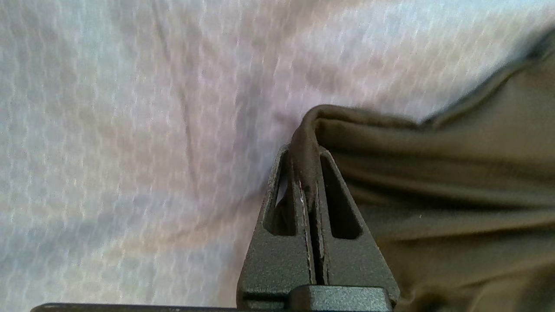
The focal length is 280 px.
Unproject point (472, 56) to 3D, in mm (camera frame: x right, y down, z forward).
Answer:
(90, -48, 128)

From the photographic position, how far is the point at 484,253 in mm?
132

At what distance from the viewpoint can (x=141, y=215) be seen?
0.113m

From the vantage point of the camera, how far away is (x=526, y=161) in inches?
5.08

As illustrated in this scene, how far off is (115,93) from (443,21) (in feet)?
0.465

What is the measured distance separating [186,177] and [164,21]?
6.0cm

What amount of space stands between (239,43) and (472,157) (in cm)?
11.4

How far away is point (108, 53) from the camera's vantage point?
0.335 ft

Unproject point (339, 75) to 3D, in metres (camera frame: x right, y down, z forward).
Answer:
(0.026, -0.037, 0.121)

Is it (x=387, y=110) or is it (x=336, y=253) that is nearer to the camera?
(x=336, y=253)

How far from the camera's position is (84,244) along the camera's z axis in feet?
0.366

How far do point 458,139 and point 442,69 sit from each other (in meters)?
0.033

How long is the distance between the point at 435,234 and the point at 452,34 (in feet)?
0.299

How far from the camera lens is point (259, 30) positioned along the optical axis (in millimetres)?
114

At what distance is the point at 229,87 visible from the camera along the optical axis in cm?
11.4

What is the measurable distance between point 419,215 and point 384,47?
0.076 meters

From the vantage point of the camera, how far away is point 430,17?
4.87 inches

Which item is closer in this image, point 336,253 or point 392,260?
point 336,253

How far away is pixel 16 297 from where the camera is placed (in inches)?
4.40

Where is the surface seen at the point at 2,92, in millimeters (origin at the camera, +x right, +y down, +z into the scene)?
(-98, -24, 99)
